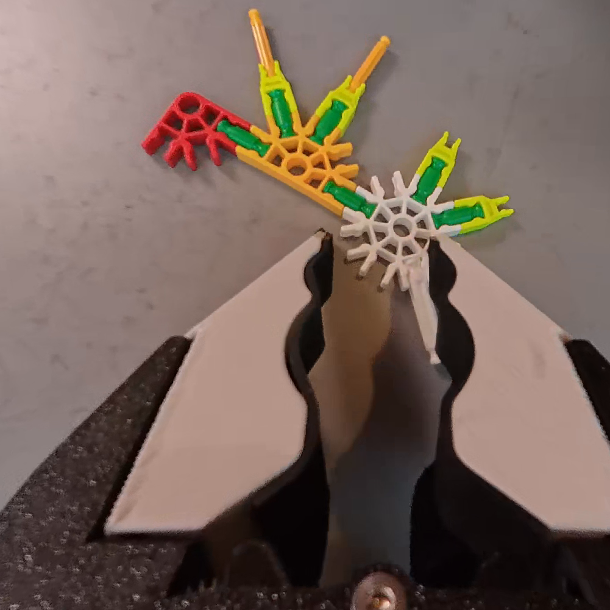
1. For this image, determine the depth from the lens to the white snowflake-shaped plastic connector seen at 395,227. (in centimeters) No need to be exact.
16
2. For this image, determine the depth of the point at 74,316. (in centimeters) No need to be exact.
15
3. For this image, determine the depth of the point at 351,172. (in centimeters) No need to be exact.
15
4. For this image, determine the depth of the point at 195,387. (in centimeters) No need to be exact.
9
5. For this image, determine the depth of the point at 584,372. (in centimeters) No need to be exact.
8
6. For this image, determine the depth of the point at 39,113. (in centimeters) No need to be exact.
17
